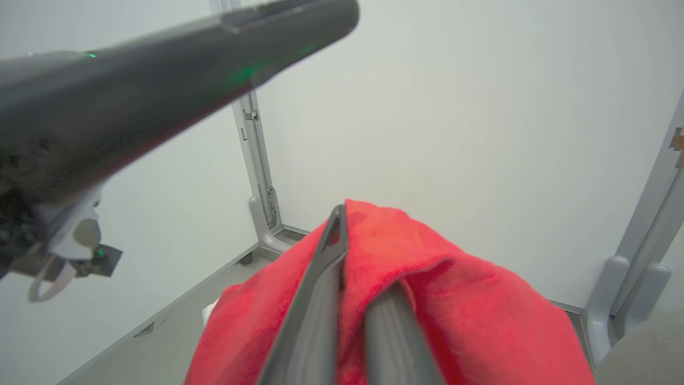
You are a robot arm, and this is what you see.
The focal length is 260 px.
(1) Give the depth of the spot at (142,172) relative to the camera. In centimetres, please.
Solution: About 56.3 cm
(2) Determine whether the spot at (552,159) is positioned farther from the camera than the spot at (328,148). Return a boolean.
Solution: False
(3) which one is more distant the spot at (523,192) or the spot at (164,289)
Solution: The spot at (164,289)
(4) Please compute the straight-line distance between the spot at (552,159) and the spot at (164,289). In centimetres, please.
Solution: About 93.3 cm
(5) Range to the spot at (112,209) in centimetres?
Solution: About 52.9 cm
